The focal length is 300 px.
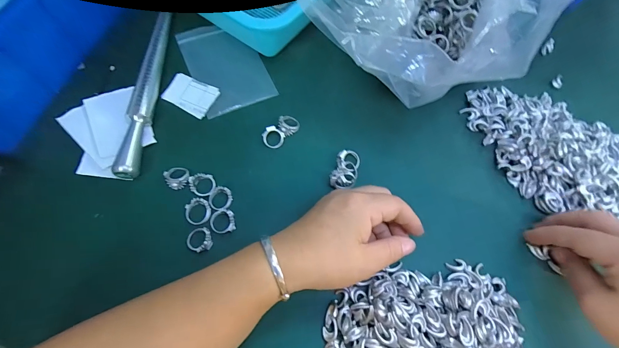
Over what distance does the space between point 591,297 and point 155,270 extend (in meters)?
0.359

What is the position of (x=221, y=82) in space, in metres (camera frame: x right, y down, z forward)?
(-0.098, -0.101, 0.331)

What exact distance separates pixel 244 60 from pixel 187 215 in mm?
186

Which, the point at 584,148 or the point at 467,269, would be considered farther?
the point at 584,148

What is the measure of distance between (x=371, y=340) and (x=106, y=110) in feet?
1.080

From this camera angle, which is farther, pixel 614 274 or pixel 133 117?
pixel 133 117

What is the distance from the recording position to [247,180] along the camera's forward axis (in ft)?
0.974

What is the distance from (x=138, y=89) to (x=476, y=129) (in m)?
0.354

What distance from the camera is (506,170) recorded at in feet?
1.005

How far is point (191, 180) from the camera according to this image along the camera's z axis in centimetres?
28.5

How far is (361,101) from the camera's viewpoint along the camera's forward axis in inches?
13.16

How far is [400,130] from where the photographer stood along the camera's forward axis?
332 mm

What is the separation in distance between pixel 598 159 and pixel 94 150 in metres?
0.485

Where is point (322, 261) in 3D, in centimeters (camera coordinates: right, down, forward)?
(0.9, 6.2, 20.9)

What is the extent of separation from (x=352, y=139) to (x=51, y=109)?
30.4 cm

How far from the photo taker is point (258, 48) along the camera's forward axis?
0.341 metres

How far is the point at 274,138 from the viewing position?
0.307 meters

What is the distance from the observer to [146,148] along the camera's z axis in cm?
29.3

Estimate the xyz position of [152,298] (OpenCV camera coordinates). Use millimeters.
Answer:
(-111, 88, 212)

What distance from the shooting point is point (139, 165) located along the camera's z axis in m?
0.281

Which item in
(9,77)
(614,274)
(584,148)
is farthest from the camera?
(584,148)

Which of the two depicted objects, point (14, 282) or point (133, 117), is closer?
point (133, 117)

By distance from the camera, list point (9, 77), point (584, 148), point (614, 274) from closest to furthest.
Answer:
point (614, 274), point (9, 77), point (584, 148)
